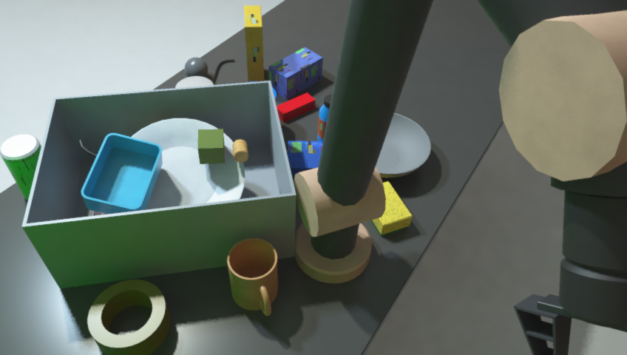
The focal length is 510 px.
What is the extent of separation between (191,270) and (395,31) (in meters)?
0.578

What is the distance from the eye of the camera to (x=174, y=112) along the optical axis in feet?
3.276

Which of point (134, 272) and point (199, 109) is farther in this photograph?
point (199, 109)

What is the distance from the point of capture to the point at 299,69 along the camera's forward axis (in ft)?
3.945

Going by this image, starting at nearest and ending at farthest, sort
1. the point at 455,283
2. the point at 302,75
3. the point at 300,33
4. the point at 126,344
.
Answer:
1. the point at 126,344
2. the point at 302,75
3. the point at 300,33
4. the point at 455,283

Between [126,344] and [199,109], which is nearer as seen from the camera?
[126,344]

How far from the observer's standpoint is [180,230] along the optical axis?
80.4cm

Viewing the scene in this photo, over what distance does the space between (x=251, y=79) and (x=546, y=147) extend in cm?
94.7

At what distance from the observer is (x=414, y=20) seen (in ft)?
1.604

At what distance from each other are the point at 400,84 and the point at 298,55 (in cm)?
71.1

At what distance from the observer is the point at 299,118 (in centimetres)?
118.0

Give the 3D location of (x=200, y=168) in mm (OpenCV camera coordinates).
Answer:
(-212, -16, 952)

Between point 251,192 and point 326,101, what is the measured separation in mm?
244

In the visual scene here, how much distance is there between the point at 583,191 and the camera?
1.093 ft

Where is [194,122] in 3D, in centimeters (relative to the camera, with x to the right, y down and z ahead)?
(-22.6, -10.5, 96.7)

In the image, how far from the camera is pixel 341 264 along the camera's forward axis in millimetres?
870

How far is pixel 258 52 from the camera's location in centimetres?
116.3
